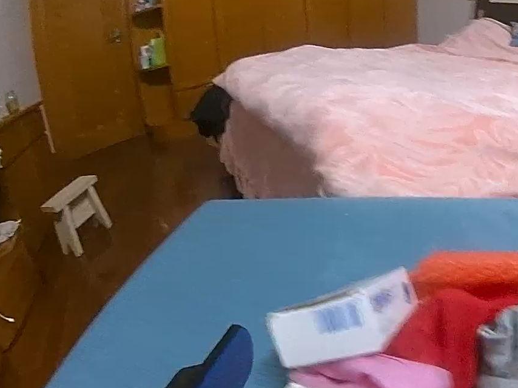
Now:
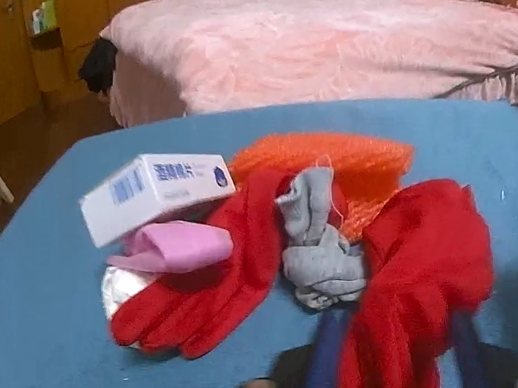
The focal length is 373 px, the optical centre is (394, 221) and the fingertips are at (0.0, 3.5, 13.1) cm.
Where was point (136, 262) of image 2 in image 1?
out of view
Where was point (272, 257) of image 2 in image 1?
[466, 383]
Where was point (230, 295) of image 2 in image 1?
out of view
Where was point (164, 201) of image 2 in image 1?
[380, 337]
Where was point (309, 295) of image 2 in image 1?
out of view
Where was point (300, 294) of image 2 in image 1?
out of view
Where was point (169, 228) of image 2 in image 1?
[394, 370]
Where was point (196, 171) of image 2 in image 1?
[393, 293]
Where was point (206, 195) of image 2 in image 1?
[401, 317]
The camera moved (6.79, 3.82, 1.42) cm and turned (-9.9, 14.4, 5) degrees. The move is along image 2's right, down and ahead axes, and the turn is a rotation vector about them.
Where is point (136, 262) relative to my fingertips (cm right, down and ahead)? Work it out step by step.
Match in image 1: out of view, so can't triangulate
Estimated depth ≈ 15.4 cm
Right of the camera ≈ -13.0 cm
Down from the camera ≈ 2.0 cm
From the fingertips = (right, down, depth) − fingertips = (-13.0, 2.0, 15.4) − (0.0, 3.5, 13.1) = (-13.0, -1.5, 2.3) cm
Between the fingers? no
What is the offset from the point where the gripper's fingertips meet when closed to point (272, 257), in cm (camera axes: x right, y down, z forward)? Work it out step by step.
Match in image 1: (466, 383)
Lens distortion: too large to triangulate
Estimated depth ≈ 21.1 cm
Right of the camera ≈ -7.2 cm
Down from the camera ≈ 2.1 cm
From the fingertips = (right, down, depth) − fingertips = (-7.2, 2.1, 21.1) − (0.0, 3.5, 13.1) = (-7.2, -1.4, 8.0) cm
Between the fingers? no
